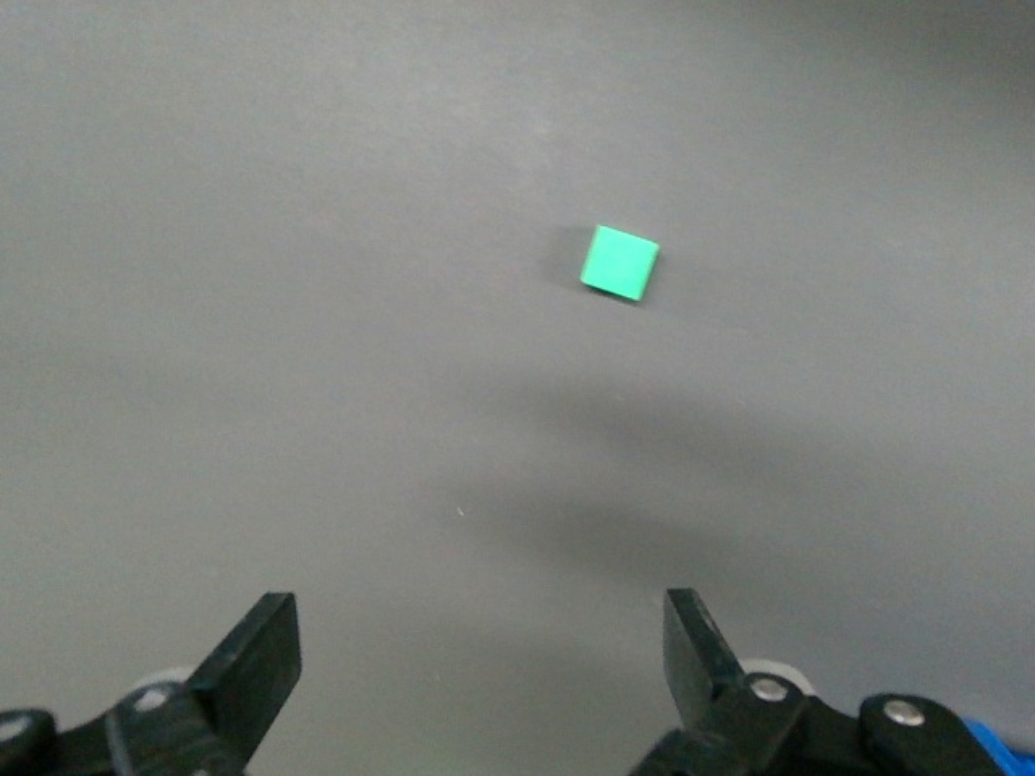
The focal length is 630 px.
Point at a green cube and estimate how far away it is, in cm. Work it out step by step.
Pixel: (620, 262)
Edge pixels: (589, 253), (649, 273)
Apparent size = sqrt((649 - 589)**2 + (273 - 253)**2) = 63 px
Real size ~ 3.8 cm
Depth = focal length * real size / apparent size = 630 * 3.8 / 63 = 38.0 cm
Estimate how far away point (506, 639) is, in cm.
46.7
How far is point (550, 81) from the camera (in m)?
0.379
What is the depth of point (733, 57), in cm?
36.9
